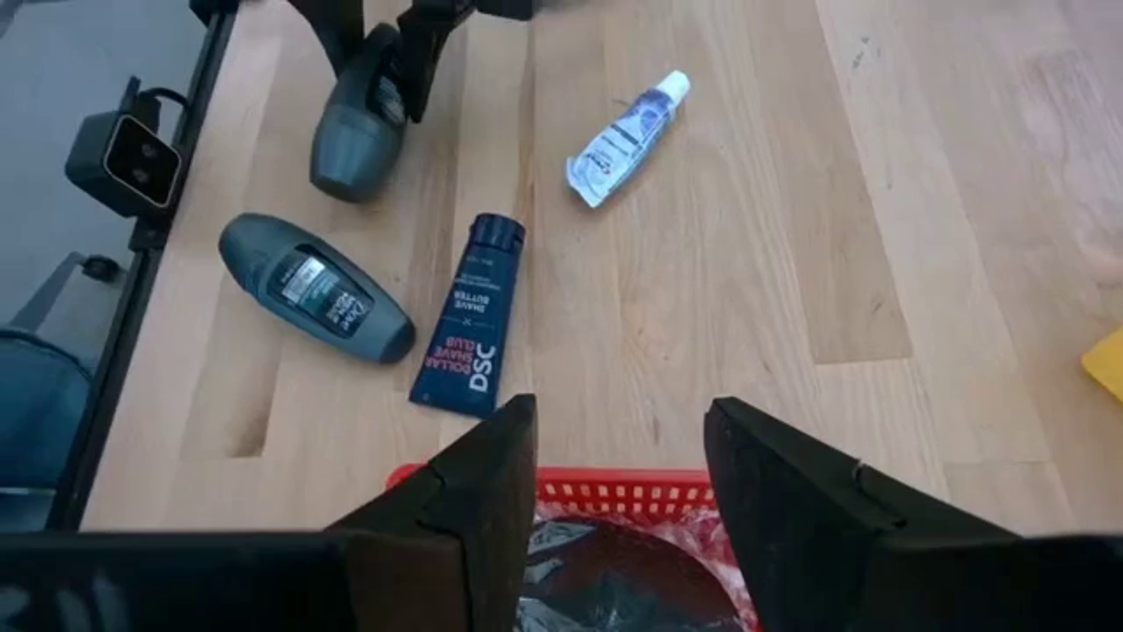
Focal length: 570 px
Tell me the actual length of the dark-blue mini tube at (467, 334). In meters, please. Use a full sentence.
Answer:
Along its longest axis, the dark-blue mini tube at (467, 334) measures 0.103 m.
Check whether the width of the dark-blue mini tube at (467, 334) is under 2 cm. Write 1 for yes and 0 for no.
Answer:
0
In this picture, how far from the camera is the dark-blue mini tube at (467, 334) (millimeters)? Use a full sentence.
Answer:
Along the camera's viewing axis, the dark-blue mini tube at (467, 334) is 289 mm out.
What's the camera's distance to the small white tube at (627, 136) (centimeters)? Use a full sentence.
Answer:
In this image, the depth of the small white tube at (627, 136) is roughly 32.4 cm.
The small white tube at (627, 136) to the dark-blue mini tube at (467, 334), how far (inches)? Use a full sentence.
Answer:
Taking depth into account, the small white tube at (627, 136) and the dark-blue mini tube at (467, 334) are 5.7 in apart.
